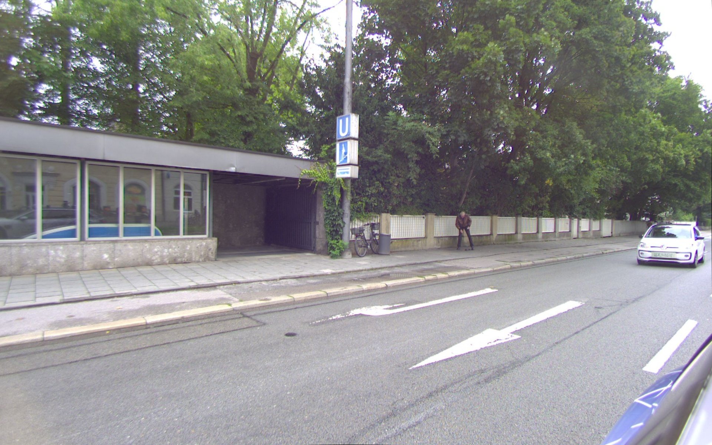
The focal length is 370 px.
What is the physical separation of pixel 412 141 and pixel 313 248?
5327mm

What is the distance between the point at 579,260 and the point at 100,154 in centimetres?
1611

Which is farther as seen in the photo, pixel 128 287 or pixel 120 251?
pixel 120 251

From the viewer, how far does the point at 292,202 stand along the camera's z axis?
13.7m

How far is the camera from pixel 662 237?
13.1 metres

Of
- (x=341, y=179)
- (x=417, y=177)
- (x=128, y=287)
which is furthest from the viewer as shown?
(x=417, y=177)

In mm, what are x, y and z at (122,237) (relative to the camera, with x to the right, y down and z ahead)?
(-5544, 461, 8934)

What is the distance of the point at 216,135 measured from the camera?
513 inches

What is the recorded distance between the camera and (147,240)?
9.09 meters

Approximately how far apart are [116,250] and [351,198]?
278 inches

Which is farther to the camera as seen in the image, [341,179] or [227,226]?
[227,226]

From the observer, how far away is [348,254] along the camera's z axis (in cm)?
1213

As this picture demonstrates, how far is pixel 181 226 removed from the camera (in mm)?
11392

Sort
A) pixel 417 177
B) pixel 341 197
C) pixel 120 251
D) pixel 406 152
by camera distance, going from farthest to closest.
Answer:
pixel 417 177
pixel 406 152
pixel 341 197
pixel 120 251

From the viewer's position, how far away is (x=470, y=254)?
46.1ft

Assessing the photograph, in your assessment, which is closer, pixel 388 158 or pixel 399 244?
pixel 388 158

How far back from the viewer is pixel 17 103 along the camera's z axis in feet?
31.0

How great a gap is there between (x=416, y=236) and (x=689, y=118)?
113ft

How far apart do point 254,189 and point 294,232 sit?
9.82 ft

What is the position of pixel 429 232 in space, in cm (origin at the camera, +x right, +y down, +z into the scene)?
(335, 57, 1575)

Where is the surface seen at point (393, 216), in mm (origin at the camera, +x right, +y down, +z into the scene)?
(1651, -83, 14453)

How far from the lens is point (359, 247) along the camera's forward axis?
1307 cm

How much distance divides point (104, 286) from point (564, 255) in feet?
52.9
